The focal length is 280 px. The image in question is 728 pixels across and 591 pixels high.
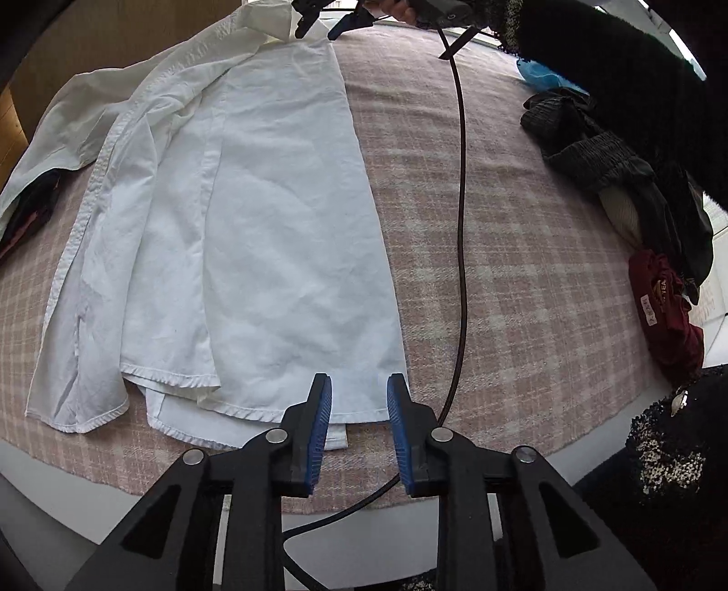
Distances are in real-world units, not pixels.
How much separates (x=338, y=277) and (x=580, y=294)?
0.205 m

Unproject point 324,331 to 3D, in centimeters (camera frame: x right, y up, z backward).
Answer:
(-2.0, -1.4, -15.7)

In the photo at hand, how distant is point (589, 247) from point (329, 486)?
302 mm

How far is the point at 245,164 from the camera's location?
18.4cm

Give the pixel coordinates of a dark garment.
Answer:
(32, 204)

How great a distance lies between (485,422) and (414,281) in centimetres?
10.1

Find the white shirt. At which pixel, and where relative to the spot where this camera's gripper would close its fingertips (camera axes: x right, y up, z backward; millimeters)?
(272,218), offset (-58, 94, -43)

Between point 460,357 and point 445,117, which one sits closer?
point 460,357

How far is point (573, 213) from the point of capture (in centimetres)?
21.5

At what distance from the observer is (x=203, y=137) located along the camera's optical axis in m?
0.191

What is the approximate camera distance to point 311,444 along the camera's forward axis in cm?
7.8

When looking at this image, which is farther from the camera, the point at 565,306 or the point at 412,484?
the point at 565,306

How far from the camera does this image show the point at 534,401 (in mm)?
160

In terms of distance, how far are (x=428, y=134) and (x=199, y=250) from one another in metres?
0.213

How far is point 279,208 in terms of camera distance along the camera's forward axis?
0.575 feet

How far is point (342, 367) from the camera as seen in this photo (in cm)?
15.3

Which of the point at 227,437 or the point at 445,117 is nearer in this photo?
the point at 227,437

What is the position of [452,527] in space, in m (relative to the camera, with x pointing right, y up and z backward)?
(0.020, -0.048, -0.045)

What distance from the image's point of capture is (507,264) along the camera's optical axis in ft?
0.609
